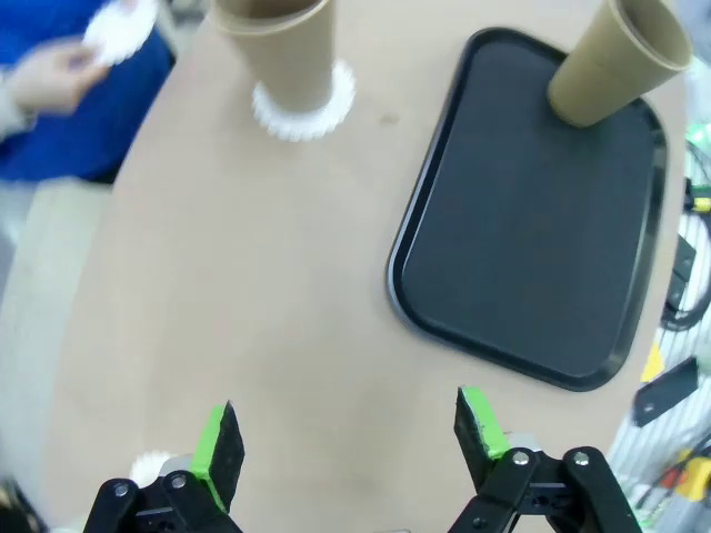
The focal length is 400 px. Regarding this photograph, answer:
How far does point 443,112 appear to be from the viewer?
1.135ft

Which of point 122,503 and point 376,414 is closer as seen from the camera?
point 122,503

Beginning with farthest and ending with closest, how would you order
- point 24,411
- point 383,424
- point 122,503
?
point 24,411 → point 383,424 → point 122,503

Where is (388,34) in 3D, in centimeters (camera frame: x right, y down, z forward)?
(3.7, -24.3, 36.6)

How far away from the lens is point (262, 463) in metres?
0.342

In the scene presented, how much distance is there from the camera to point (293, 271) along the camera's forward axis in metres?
0.351

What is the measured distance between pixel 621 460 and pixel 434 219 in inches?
19.78

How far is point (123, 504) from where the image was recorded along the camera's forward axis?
0.073m

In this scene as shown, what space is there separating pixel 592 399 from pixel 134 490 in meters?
0.408

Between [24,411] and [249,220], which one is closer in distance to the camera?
[249,220]

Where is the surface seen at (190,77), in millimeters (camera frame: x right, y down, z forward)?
(-169, -201, 363)

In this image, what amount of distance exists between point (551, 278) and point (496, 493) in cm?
30.9

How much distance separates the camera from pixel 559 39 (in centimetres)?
36.7

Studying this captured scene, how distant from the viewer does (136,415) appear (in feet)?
1.127

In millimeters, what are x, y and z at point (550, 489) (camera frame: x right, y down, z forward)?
(54, 60, 89)

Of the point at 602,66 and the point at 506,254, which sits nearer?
the point at 602,66

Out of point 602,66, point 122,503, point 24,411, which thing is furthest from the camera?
point 24,411

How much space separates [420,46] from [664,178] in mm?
308

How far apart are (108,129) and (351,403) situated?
0.466 metres

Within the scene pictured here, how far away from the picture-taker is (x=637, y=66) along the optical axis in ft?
0.727

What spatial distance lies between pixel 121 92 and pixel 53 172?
0.148m

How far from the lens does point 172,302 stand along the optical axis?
350 millimetres

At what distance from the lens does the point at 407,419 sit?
0.345 metres
